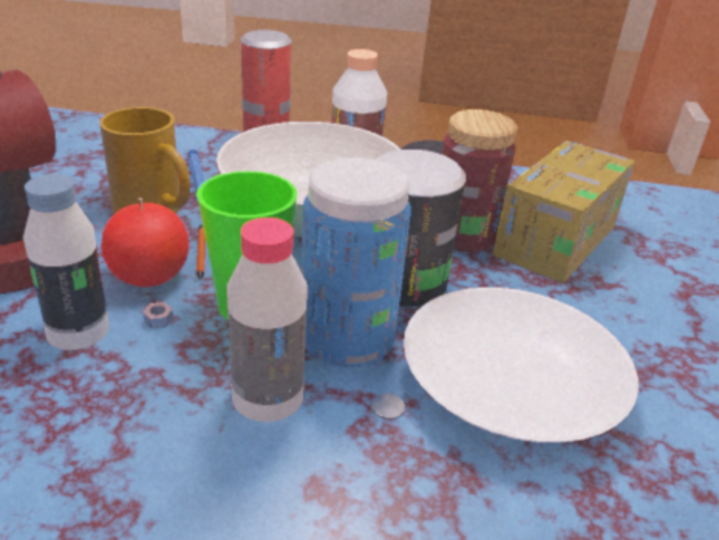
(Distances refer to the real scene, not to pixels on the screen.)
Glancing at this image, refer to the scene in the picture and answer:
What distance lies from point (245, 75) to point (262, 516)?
48.2 centimetres

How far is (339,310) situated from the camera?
46.5 centimetres

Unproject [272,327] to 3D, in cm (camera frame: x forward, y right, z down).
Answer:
(40.7, -5.1, 3.4)

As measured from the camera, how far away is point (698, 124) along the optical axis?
243.2cm

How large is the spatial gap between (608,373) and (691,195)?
371mm

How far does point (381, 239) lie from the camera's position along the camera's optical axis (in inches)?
17.20

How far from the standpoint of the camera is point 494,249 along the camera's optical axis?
0.635 meters

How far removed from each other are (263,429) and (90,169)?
42.1 centimetres

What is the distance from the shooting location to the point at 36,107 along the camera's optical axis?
0.503m

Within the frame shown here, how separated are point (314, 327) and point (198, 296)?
124 mm

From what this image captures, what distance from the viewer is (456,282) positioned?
23.59 inches

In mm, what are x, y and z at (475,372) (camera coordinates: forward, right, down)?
(499, 83, 73)

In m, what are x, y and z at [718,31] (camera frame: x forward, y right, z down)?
(2.427, 1.232, -0.820)

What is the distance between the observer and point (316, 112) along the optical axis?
2.822m

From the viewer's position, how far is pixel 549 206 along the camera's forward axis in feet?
1.915

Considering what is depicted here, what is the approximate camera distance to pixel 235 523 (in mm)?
385

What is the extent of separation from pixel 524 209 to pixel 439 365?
0.585ft
